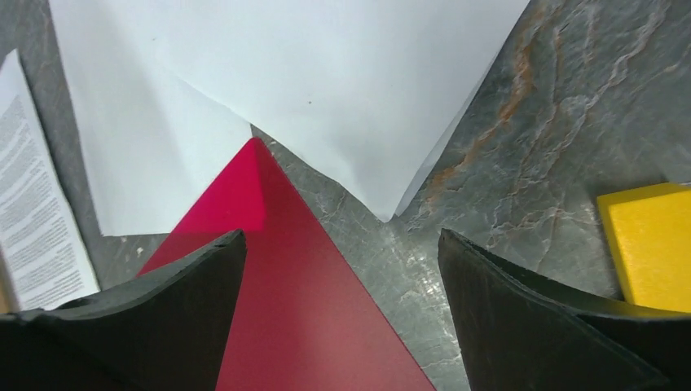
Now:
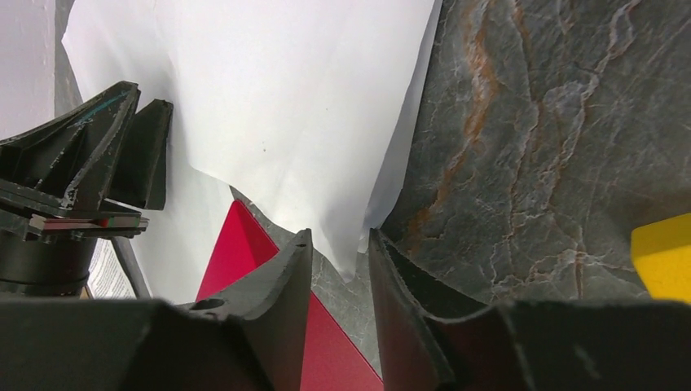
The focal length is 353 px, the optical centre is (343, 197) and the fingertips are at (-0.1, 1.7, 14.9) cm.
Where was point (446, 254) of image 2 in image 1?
[460, 203]
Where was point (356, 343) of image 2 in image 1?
[358, 273]
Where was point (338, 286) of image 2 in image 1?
[352, 224]
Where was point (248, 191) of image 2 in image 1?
[277, 133]
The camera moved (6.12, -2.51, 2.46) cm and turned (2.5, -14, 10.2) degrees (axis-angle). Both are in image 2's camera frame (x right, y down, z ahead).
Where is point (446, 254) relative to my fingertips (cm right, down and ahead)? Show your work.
In image 1: (460, 203)
Lens distortion: small
Corrected for the turn = (460, 203) rotated by (-2.5, 14, -10.2) degrees = (567, 188)
Parallax in x = 567 − 446 = 121 px
Pixels from centre = 567 − 343 = 224 px
Depth = (focal length × move right − pixels from centre × move ahead) / parallax = (353 × 6.12 − 224 × 2.46) / 121 = (2160.36 − 551.04) / 121 = 1609.32 / 121 = 13.3 cm
Right of the camera = (x − centre x) × depth / focal length = (446 − 343) × 13.3 / 353 = 3.9 cm
Down from the camera = (y − centre y) × depth / focal length = (254 − 197) × 13.3 / 353 = 2.1 cm
Offset = (right, down, depth) − fingertips = (3.9, 2.1, 13.3) − (-0.1, 1.7, 14.9) = (4.0, 0.4, -1.6) cm
Between the fingers? maybe
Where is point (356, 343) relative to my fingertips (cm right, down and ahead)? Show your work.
In image 1: (358, 273)
Lens distortion: small
Corrected for the turn = (358, 273) rotated by (-2.5, 14, -10.2) degrees = (463, 281)
Parallax in x = 463 − 356 = 107 px
Pixels from centre = 463 − 343 = 120 px
Depth = (focal length × move right − pixels from centre × move ahead) / parallax = (353 × 6.12 − 120 × 2.46) / 107 = (2160.36 − 295.2) / 107 = 1865.16 / 107 = 17.4 cm
Right of the camera = (x − centre x) × depth / focal length = (356 − 343) × 17.4 / 353 = 0.6 cm
Down from the camera = (y − centre y) × depth / focal length = (343 − 197) × 17.4 / 353 = 7.2 cm
Offset = (right, down, depth) − fingertips = (0.6, 7.2, 17.4) − (-0.1, 1.7, 14.9) = (0.7, 5.5, 2.5) cm
Between the fingers? no
